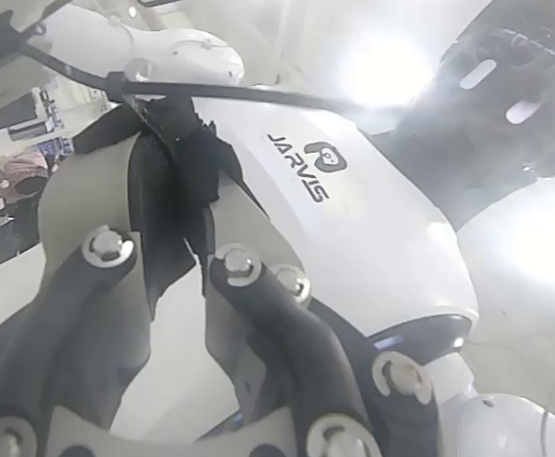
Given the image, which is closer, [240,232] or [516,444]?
[240,232]

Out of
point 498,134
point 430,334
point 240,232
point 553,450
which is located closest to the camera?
point 240,232

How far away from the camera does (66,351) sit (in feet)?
0.25

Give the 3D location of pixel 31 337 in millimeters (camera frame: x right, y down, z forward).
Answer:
(-42, 18, 74)

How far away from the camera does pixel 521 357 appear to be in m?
4.79

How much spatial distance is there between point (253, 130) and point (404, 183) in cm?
13.9

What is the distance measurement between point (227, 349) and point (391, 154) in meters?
0.44

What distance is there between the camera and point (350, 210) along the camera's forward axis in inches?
14.16

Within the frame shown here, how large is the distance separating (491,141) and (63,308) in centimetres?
46.7

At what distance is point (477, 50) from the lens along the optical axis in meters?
0.48

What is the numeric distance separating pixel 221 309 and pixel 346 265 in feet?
0.85

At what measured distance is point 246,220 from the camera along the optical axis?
0.366 ft

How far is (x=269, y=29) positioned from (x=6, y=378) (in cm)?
587.4

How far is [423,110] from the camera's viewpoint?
497mm

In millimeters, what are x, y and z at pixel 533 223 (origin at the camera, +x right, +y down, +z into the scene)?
(1935, -103, 4110)

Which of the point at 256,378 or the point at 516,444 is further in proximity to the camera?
the point at 516,444

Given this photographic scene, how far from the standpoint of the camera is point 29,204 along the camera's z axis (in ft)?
11.18

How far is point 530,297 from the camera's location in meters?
4.46

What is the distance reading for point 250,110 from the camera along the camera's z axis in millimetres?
393

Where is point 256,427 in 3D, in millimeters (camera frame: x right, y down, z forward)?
(-4, 29, 74)

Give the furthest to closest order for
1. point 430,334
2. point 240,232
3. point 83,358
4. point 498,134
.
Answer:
point 498,134 → point 430,334 → point 240,232 → point 83,358

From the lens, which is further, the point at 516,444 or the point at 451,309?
the point at 451,309

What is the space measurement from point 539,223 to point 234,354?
4.43m
